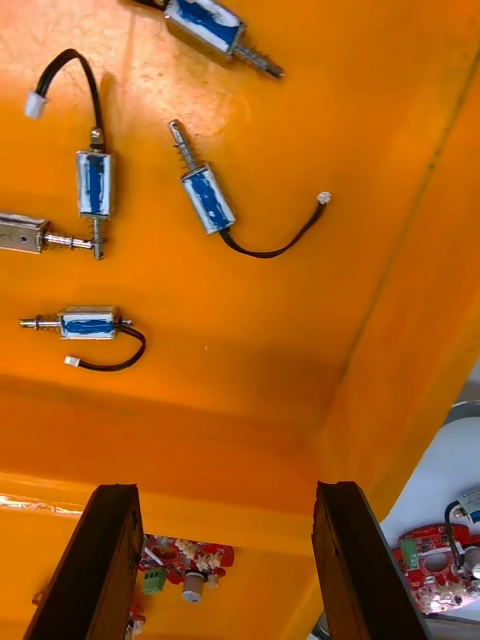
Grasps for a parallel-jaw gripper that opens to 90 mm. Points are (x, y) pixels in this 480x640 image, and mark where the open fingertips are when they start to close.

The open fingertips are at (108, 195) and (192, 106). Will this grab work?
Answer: No

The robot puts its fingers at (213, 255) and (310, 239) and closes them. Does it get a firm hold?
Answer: No

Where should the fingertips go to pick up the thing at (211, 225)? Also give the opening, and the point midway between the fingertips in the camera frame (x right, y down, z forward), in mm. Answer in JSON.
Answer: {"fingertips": [[211, 258], [249, 174]], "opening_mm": 46, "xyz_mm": [0, -46, 198]}

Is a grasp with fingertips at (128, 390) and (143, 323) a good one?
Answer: No

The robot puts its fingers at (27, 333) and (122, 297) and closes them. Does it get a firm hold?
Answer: No

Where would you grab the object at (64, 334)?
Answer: [[84, 349], [89, 283]]

